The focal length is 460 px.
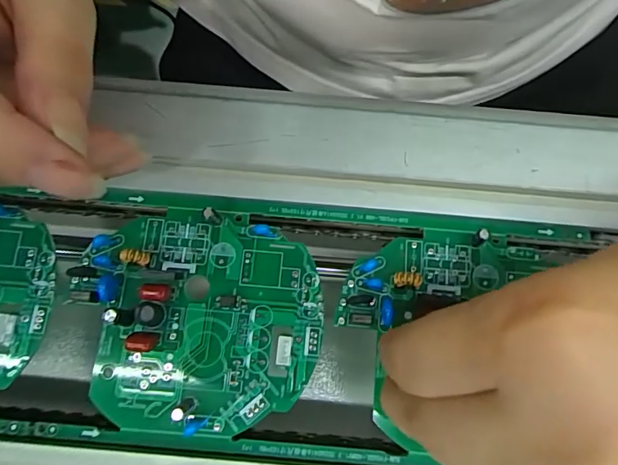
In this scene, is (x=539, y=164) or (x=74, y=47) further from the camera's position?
(x=539, y=164)

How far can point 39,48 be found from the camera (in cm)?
12.0

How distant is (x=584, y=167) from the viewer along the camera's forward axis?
184mm

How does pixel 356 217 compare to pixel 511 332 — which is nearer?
pixel 511 332

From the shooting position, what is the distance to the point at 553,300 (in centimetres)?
8.6

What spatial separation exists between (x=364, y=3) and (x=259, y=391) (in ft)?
0.672

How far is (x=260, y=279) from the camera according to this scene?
7.15 inches

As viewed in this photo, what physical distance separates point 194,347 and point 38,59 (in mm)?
108

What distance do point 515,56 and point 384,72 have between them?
0.290 ft

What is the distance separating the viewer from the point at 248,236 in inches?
7.31

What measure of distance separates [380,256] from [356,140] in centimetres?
4.8

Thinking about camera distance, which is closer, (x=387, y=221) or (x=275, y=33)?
(x=387, y=221)

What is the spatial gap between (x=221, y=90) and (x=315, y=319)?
0.338ft

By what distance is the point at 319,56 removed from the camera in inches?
12.58

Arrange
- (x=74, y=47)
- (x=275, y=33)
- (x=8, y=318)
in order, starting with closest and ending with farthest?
1. (x=74, y=47)
2. (x=8, y=318)
3. (x=275, y=33)

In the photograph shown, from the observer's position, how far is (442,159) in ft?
0.602

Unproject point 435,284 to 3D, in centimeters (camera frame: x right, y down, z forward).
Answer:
(5.1, 2.1, 18.3)

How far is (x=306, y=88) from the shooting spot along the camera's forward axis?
353 mm

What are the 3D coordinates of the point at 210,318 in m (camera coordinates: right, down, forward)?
(-0.038, 0.033, 0.177)

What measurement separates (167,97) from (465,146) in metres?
0.124

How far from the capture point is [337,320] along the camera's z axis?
7.06 inches

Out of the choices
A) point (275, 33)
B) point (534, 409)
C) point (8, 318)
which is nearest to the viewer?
point (534, 409)

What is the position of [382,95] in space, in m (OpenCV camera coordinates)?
(0.053, -0.097, 0.324)
